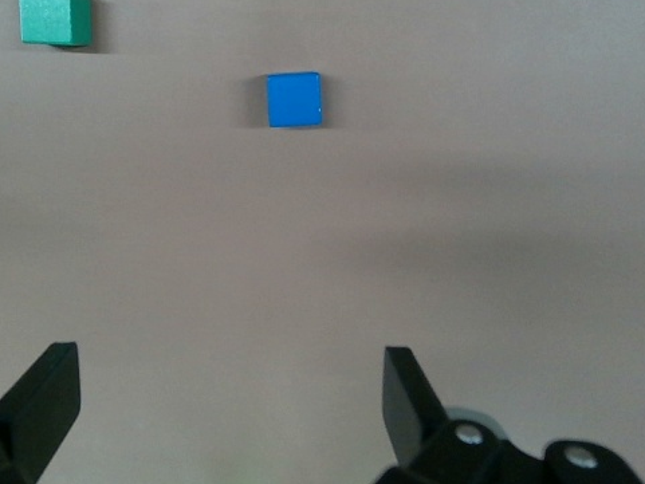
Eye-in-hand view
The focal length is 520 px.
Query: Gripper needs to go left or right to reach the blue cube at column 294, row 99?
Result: Right
